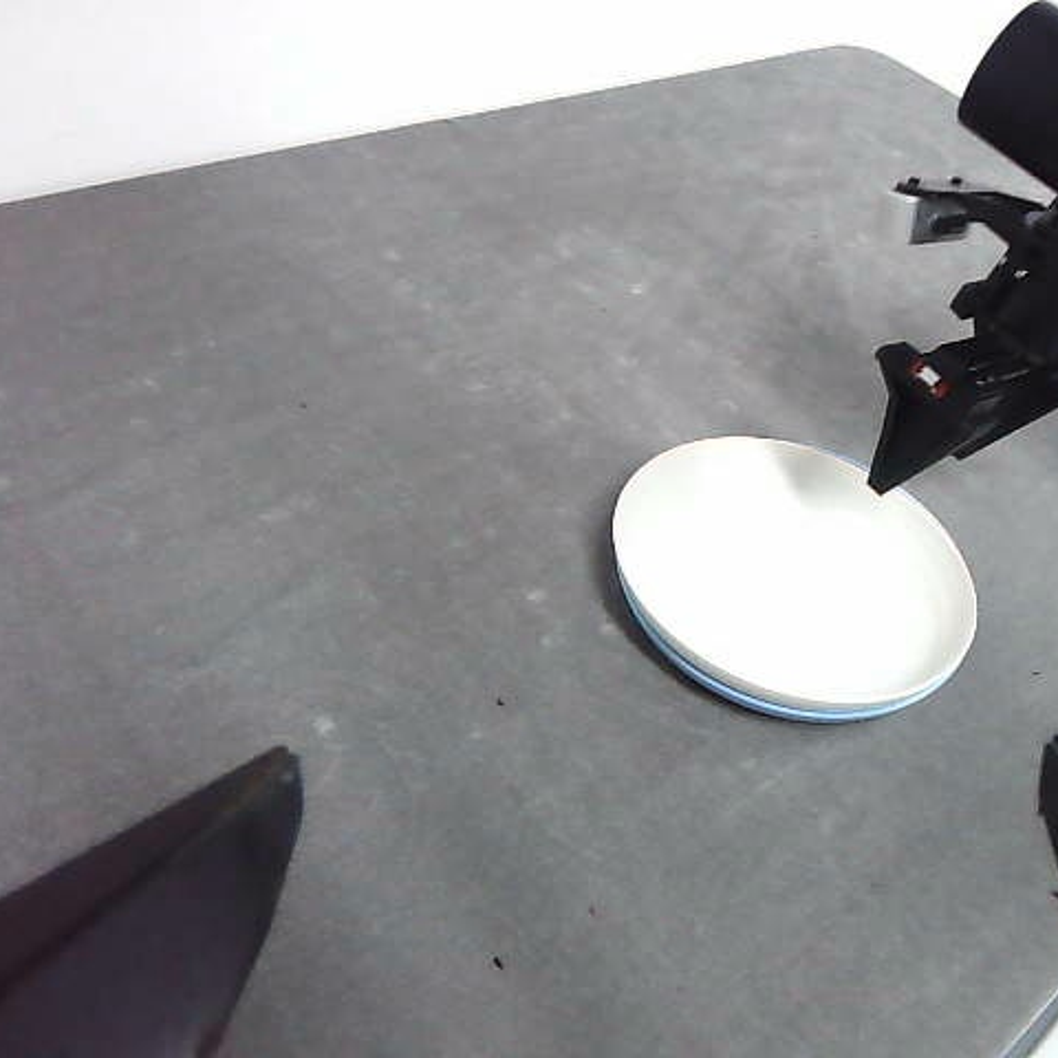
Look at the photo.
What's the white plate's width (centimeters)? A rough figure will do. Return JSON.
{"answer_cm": 20}
